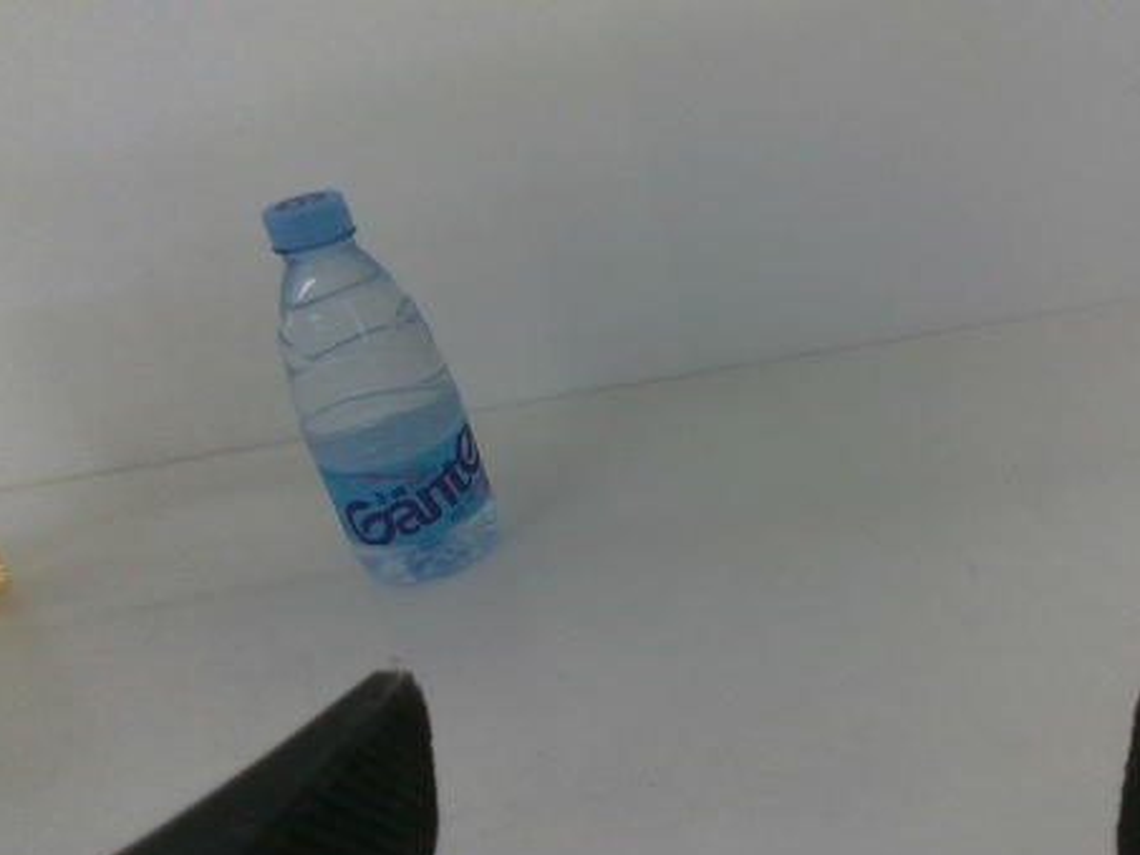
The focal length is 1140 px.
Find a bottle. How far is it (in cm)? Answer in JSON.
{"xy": [384, 424], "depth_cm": 46.9}
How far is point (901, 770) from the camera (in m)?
0.350
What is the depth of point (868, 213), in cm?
60.7
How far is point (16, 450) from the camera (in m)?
0.674
